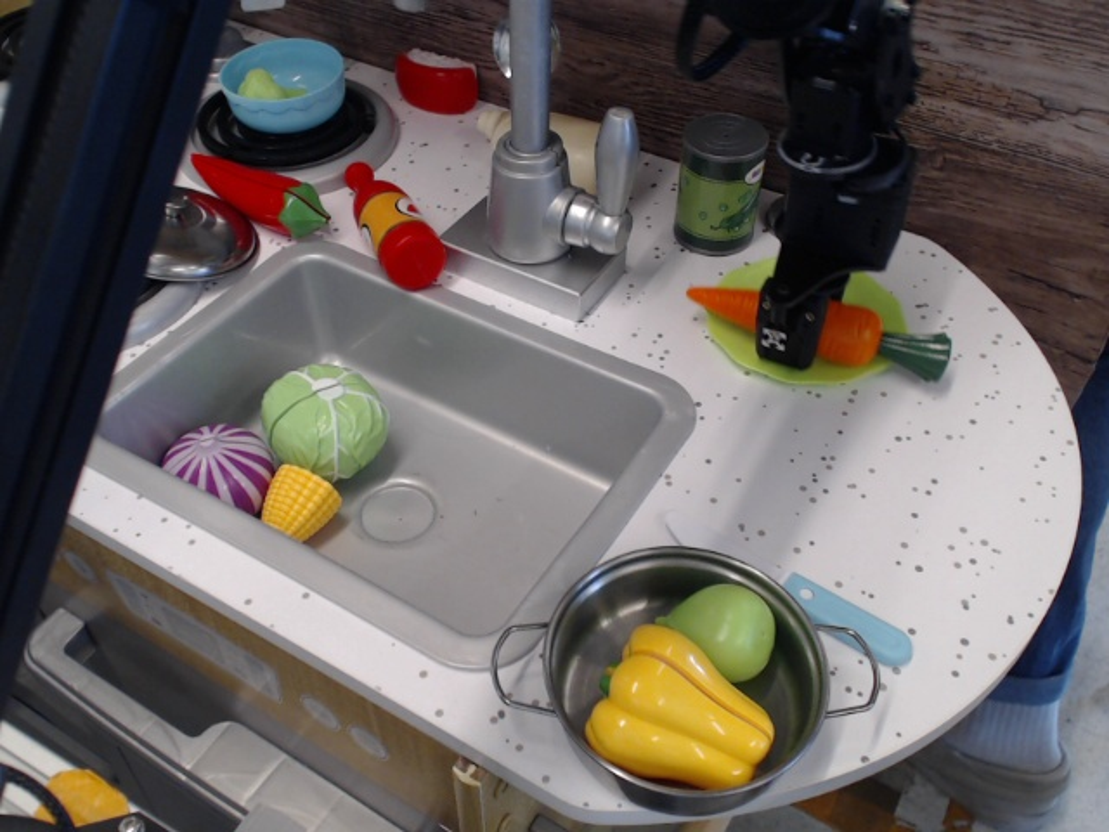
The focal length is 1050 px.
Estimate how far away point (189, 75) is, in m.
0.157
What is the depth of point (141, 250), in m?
0.164
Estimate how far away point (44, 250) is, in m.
0.150
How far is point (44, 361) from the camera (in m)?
0.159
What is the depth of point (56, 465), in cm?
17.1
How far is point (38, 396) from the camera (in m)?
0.161
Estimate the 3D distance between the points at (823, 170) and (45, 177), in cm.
34.0
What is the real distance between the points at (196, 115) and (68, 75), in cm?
2.0
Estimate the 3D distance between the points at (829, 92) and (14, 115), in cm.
33.1
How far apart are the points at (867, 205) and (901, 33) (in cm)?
7.1
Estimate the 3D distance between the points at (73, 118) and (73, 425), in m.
0.050
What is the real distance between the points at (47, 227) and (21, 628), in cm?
7.3
